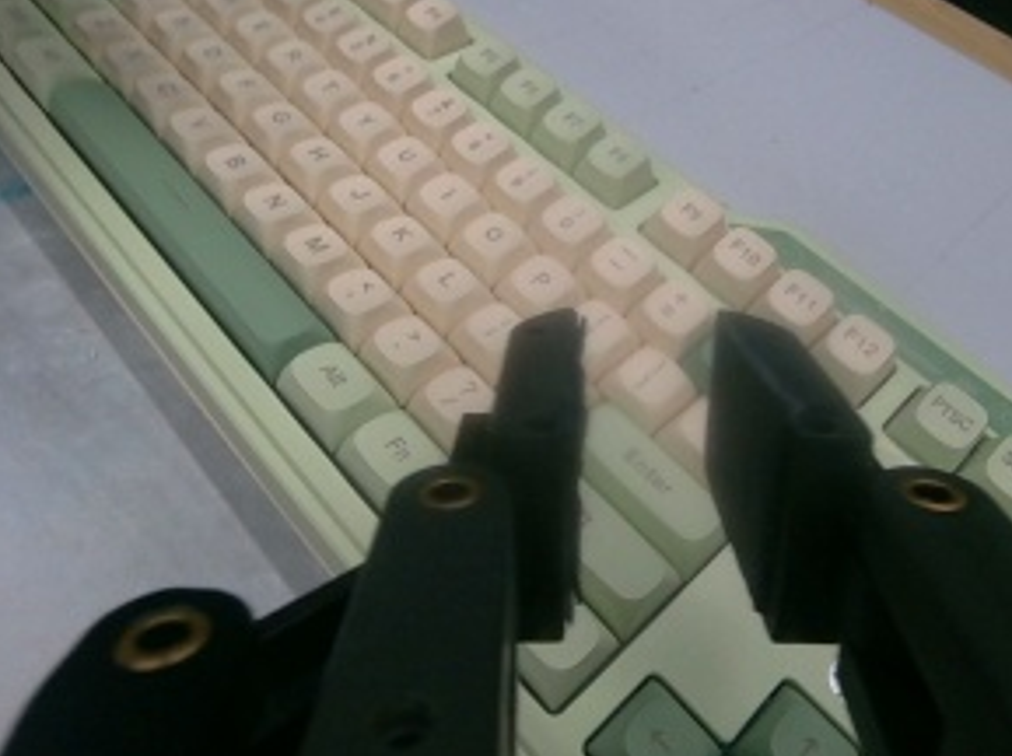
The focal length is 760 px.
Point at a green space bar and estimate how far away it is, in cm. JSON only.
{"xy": [257, 309], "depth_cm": 17.6}
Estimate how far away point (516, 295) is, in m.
0.19
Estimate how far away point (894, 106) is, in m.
0.34
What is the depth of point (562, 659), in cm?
14.0
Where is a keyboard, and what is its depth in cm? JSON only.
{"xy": [334, 187], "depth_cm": 20.1}
